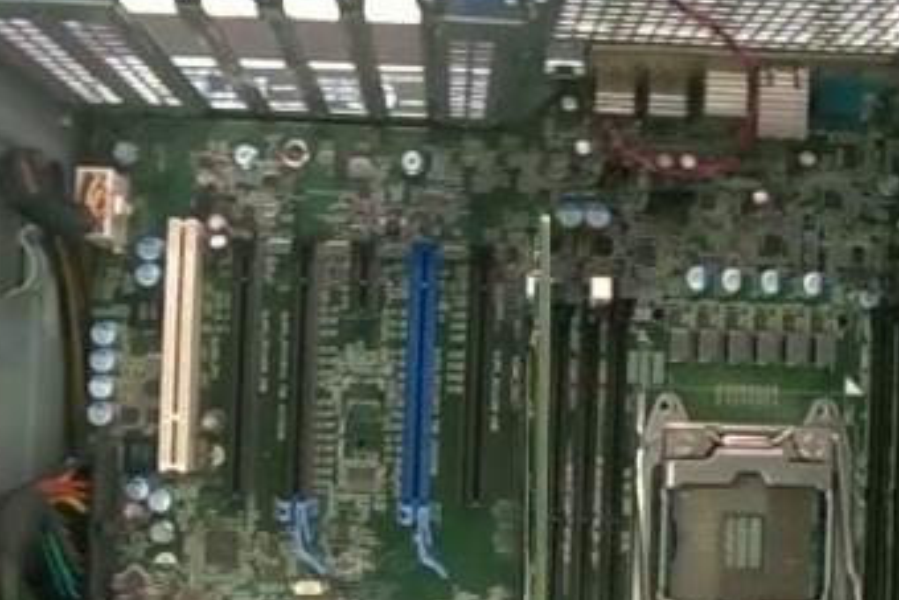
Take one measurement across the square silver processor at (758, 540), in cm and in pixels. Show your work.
Actual span: about 7.7 cm
Endpoints: (635, 540), (852, 540)
Apparent span = 852 - 635 = 217 px
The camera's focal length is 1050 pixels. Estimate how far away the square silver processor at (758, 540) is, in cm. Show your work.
Distance from the camera = focal length * actual span / apparent span = 1050 * 7.7 / 217 = 37.3 cm
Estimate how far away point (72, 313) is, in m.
0.354
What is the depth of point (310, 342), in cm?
36.0
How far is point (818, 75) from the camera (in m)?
0.349
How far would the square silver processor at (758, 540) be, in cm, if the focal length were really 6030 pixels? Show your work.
Distance from the camera = focal length * actual span / apparent span = 6030 * 7.7 / 217 = 214.0 cm
